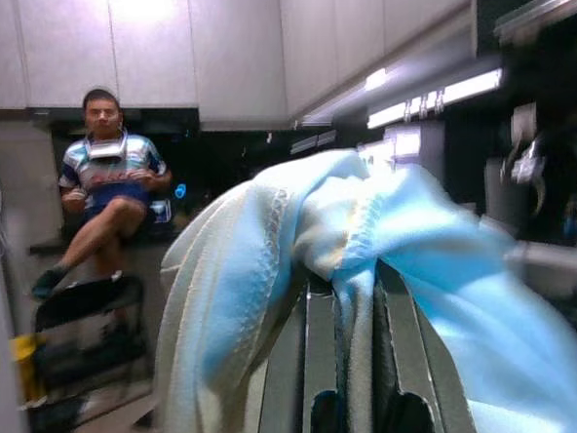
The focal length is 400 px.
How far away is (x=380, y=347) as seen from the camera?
76mm

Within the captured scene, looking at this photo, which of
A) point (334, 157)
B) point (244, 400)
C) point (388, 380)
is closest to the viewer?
point (388, 380)

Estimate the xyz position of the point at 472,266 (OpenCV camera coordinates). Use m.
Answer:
(0.053, 0.014, 0.112)

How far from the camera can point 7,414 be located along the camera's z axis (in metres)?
0.93

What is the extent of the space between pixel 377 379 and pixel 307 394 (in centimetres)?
1.5

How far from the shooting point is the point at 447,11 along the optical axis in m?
0.89

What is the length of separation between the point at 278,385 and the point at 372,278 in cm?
3.3

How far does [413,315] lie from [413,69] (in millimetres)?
1158

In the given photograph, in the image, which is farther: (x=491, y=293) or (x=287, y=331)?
(x=491, y=293)

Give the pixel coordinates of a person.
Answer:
[105,184]

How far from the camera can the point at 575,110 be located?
0.91 m

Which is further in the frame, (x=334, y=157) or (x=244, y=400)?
(x=334, y=157)

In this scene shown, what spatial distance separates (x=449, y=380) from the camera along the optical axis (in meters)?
0.07

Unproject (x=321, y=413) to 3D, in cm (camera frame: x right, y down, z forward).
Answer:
(0.6, 3.3, 6.6)

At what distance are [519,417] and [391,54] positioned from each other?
1.18 m

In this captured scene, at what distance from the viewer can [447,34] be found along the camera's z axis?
35.52 inches

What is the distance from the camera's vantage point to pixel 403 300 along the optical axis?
0.08 meters

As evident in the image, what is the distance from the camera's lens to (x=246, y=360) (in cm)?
9.3
